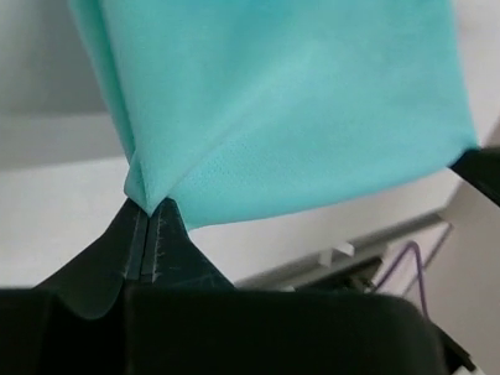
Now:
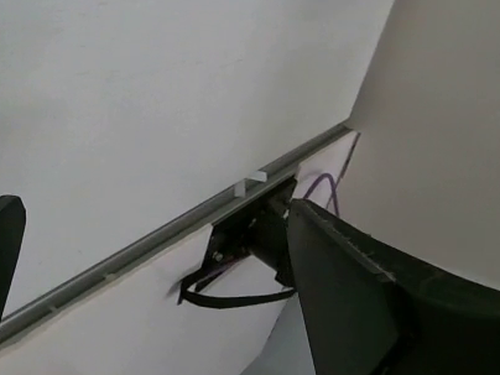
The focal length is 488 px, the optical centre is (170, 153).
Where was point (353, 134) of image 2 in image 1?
[444, 224]
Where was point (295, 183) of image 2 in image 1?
[379, 263]
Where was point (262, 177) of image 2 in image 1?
[350, 250]
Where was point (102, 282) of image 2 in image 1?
hidden
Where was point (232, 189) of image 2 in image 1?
[317, 256]
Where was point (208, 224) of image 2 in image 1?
[290, 286]
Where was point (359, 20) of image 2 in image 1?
[477, 107]
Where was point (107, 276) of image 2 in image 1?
hidden
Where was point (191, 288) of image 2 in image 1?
hidden
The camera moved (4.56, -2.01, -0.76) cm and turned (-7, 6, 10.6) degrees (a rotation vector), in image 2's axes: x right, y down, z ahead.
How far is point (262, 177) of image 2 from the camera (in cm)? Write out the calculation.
In image 1: (350, 250)
Lens distortion: small
Without the rotation = (350, 250) rotated by (7, -6, -10.6) degrees = (301, 159)
Shift in x = 301 - 262 = 39 px
Pixels from centre = 301 - 170 = 131 px
Depth = (focal length * move right - pixels from centre * move ahead) / shift = (488 * 4.56 - 131 * (-0.76)) / 39 = (2225.28 - (-99.56)) / 39 = 2324.84 / 39 = 59.6 cm
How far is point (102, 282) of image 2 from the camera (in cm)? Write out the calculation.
In image 1: hidden, so can't triangulate
Estimated depth ≈ 42.7 cm
